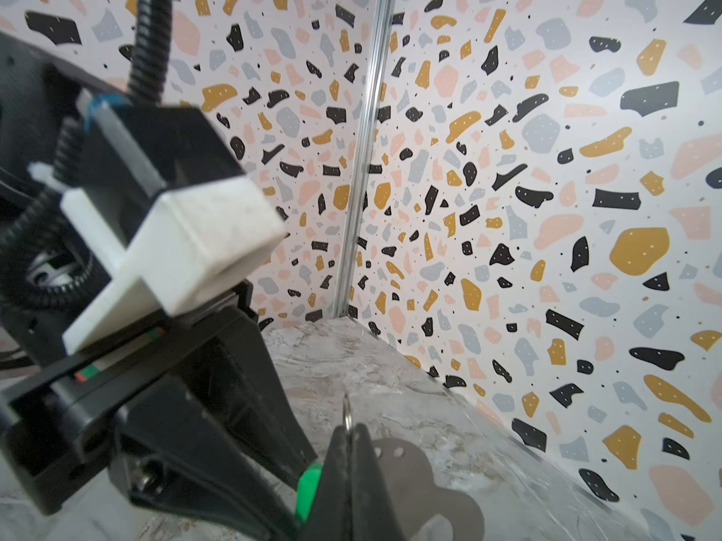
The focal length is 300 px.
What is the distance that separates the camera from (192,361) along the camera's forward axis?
4.91 inches

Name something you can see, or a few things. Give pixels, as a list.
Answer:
- keyring (348, 413)

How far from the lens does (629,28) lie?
1.392 feet

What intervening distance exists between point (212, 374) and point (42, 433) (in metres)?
0.056

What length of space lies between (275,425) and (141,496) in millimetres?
57

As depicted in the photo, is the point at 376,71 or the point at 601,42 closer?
the point at 601,42

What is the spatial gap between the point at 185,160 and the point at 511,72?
2.058ft

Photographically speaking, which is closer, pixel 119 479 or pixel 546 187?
pixel 119 479

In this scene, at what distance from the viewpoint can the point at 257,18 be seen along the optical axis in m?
0.586

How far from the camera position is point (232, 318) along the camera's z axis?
14.1cm

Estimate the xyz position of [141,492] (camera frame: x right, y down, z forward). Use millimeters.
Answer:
(-86, 81, 116)

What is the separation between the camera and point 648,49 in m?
0.412

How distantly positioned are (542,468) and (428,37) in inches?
30.92

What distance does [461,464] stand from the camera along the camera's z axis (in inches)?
17.81

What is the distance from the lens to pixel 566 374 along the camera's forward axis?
1.631 feet

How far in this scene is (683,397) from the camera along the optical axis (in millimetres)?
403

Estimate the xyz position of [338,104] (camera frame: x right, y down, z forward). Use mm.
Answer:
(-57, -379, 735)

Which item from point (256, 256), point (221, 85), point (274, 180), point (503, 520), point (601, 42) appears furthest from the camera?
point (274, 180)
